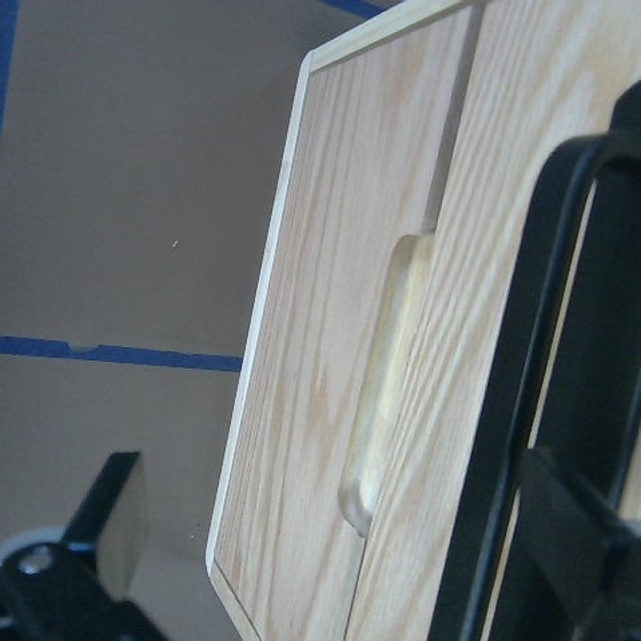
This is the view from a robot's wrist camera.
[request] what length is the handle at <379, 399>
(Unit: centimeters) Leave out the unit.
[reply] 12
